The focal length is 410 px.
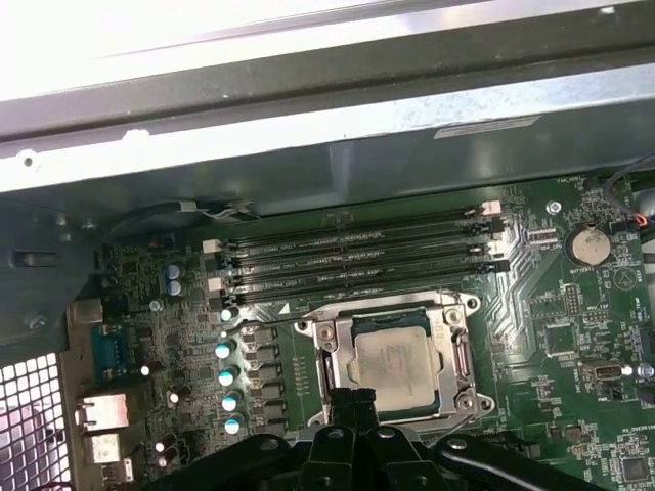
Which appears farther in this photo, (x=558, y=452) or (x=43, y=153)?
(x=558, y=452)

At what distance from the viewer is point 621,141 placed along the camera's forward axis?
0.163 meters

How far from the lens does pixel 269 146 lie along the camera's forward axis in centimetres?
8.0

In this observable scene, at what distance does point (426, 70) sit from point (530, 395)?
0.673ft

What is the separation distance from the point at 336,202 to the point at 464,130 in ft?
0.338

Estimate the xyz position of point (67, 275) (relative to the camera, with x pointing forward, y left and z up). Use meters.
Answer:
(0.171, 0.110, -0.011)

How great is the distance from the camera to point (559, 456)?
0.219 metres

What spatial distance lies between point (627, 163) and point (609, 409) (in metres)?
0.133

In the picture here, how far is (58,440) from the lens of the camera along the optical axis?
189 millimetres

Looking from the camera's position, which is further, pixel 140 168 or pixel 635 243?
pixel 635 243

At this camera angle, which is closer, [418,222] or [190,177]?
[190,177]

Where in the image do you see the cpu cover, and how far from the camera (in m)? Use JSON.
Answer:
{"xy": [455, 358], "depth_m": 0.216}

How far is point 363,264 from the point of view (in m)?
0.225

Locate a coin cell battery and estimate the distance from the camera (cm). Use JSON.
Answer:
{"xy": [588, 247], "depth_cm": 21.5}

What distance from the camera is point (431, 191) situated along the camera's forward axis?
22.3 cm

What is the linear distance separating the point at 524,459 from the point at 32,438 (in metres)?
0.194

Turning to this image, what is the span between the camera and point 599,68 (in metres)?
0.077

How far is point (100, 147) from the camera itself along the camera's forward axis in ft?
0.267

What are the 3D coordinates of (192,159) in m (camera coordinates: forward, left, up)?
(0.081, 0.026, 0.018)
